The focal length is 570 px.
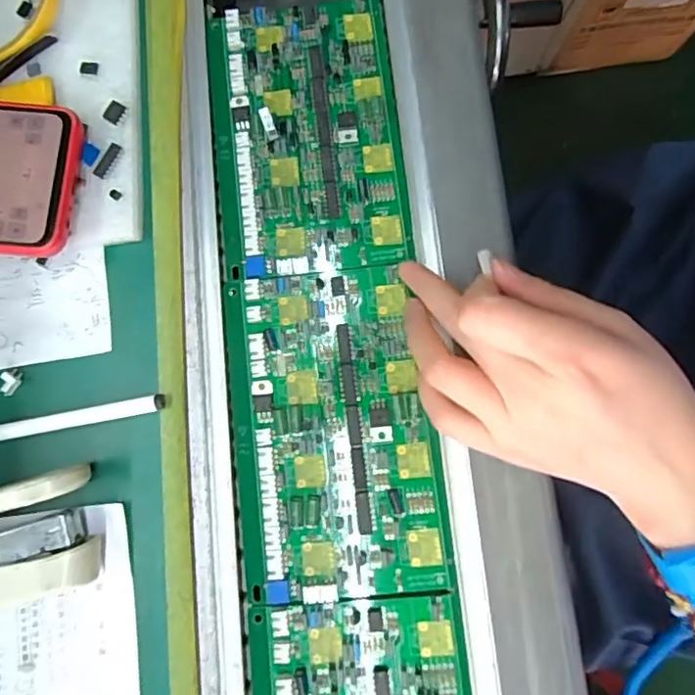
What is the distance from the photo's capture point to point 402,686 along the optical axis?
0.274m

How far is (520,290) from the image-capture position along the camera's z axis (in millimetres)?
240

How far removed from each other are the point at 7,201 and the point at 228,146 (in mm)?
114

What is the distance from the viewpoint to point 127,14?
0.935ft

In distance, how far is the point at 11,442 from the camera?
0.275m

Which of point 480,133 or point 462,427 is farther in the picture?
point 480,133

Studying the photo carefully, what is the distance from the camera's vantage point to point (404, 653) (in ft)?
0.906

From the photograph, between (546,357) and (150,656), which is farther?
(150,656)

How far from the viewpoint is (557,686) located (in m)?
0.268

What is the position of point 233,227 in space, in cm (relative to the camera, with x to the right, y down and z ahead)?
(-6.1, -6.4, 29.6)

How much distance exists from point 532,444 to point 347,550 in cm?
10.1

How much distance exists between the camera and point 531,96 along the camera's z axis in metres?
1.113

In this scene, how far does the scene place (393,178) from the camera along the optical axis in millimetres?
299

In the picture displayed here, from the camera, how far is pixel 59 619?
0.886 feet

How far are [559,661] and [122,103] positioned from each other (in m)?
0.334

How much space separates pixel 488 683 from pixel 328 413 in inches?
5.28

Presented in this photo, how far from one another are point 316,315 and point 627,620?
29.9cm

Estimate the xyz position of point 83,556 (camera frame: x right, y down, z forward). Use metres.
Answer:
(-0.116, 0.091, 0.251)

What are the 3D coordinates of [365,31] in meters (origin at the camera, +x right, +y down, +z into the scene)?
(0.010, -0.176, 0.306)

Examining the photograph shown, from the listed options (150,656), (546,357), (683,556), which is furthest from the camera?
(150,656)

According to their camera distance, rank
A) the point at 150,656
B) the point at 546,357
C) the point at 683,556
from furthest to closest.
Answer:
the point at 150,656 > the point at 683,556 > the point at 546,357

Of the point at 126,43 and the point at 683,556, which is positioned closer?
the point at 683,556

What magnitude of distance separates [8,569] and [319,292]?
7.42 inches
